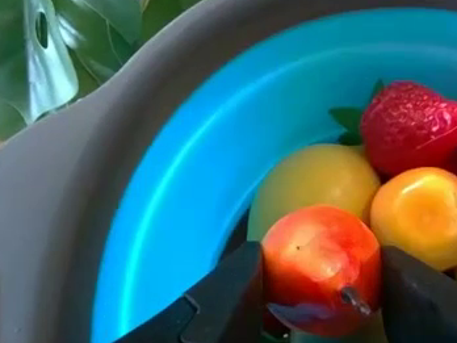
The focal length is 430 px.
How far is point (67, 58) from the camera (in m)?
0.133
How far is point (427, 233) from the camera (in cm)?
11.7
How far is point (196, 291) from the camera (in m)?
0.078
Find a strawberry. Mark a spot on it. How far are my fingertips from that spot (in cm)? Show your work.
Where the fingertips would meet: at (320, 270), depth ≈ 11.0 cm
Strawberry: at (416, 125), depth ≈ 12.9 cm
Forward = object depth − fingertip depth = 12.9 − 11.0 = 1.9 cm
Right of the fingertips ≈ 3.1 cm
Down from the fingertips ≈ -4.0 cm
Straight-line distance = √(forward² + right² + down²) = √(1.9² + 3.1² + (-4.0)²) = 5.4 cm
